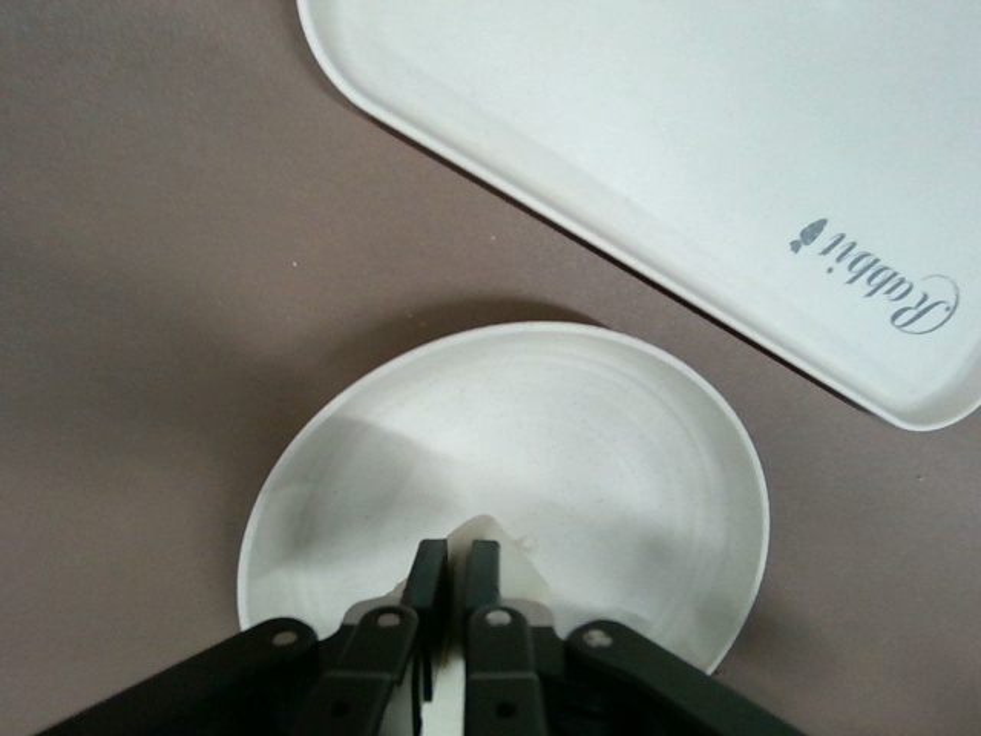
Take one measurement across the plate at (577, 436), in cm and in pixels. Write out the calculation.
Physical span ≈ 16.3 cm
Edge pixels: (276, 464), (767, 507)
Span in pixels = √((767 − 276)² + (507 − 464)²) = 493 px
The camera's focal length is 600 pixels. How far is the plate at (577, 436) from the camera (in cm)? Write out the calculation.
Depth = focal length × physical span / span in pixels = 600 × 16.3 / 493 = 19.8 cm
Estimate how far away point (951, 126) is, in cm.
21.2
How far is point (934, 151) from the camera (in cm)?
21.5
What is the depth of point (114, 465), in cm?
19.8
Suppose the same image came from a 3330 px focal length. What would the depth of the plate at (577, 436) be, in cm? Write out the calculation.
Depth = focal length × physical span / span in pixels = 3330 × 16.3 / 493 = 110.1 cm
